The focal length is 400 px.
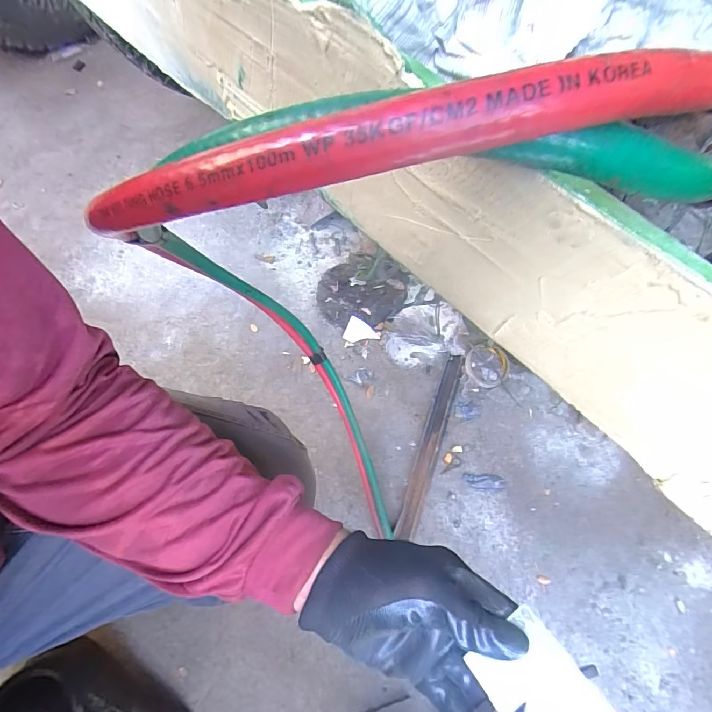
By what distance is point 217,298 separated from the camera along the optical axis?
2.692ft

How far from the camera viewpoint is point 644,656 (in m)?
0.612

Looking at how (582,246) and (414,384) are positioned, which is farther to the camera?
(414,384)

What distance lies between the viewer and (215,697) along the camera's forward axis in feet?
1.873

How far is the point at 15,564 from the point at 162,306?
23.12 inches

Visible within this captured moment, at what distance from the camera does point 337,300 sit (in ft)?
2.700

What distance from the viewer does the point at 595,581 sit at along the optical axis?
648 mm

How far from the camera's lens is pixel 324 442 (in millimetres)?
717

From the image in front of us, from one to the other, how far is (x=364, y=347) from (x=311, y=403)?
0.497 feet

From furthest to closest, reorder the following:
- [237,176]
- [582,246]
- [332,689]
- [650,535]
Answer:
[650,535] → [332,689] → [582,246] → [237,176]

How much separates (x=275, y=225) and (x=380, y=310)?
322mm

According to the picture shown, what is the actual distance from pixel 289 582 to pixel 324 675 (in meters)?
0.447

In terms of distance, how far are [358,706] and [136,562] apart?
478 millimetres

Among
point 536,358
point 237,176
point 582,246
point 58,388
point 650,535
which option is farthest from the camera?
point 650,535

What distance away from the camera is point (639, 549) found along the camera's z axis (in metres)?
0.666

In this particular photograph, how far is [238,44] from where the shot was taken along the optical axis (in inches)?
5.79

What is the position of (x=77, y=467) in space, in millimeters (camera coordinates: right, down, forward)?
(-187, 75, 268)

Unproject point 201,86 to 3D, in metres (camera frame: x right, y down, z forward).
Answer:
(-0.072, -0.125, 0.185)

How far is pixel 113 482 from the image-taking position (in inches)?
10.66

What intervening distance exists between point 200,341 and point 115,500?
21.49 inches

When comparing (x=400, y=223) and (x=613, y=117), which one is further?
(x=400, y=223)

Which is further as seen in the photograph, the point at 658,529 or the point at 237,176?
the point at 658,529

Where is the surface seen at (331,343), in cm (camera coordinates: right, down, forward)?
(-4.9, -2.5, 79.5)
